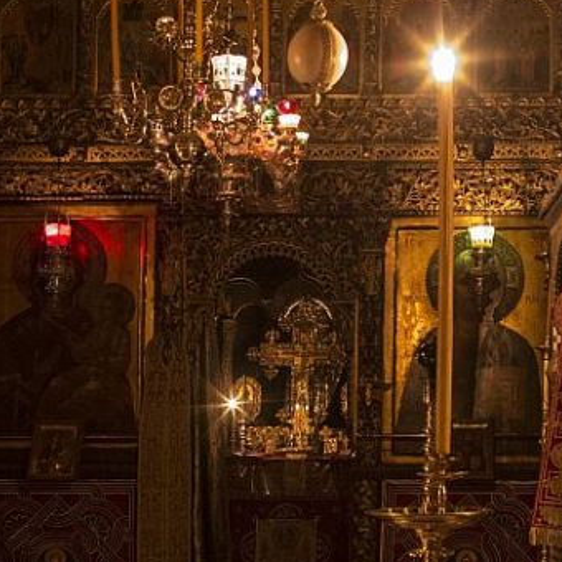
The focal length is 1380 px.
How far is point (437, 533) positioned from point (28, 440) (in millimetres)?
5358

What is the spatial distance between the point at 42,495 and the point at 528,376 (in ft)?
9.53

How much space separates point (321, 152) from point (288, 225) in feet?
1.61

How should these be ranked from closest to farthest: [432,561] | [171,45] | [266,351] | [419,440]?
[432,561] < [171,45] < [419,440] < [266,351]

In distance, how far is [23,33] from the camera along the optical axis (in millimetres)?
8268

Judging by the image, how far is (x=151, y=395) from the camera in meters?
8.04

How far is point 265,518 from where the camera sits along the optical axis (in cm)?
874

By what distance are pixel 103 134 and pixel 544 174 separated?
2.55m

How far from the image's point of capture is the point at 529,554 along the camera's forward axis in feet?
25.9

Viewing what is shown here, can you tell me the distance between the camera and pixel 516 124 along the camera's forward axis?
7.92 meters

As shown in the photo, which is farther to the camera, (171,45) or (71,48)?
(71,48)

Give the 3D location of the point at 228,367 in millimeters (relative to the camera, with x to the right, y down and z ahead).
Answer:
(-359, 602, 9594)

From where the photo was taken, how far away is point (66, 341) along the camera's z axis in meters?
8.17

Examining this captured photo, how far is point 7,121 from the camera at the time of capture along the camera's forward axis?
8.13 meters

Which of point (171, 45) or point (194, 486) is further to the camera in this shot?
point (194, 486)

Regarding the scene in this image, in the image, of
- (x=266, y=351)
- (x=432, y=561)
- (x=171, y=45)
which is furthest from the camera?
(x=266, y=351)

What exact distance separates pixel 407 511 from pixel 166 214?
5.32 metres

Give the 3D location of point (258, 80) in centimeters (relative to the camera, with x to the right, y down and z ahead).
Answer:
(-9, -86, 599)

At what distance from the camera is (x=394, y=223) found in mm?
8126

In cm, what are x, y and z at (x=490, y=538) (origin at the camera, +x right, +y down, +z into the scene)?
(121, 149, 795)

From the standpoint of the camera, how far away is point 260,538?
8.73 meters

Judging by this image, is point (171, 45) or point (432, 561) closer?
point (432, 561)

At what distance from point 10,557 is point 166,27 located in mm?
3704
